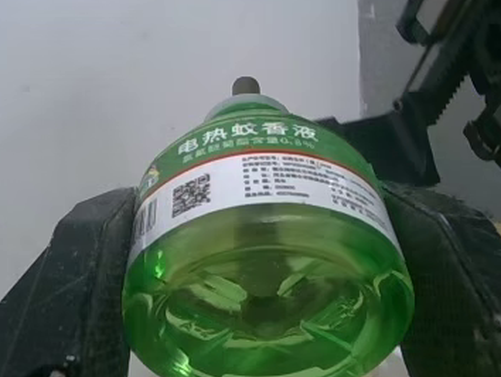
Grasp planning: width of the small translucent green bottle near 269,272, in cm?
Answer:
about 4.5 cm
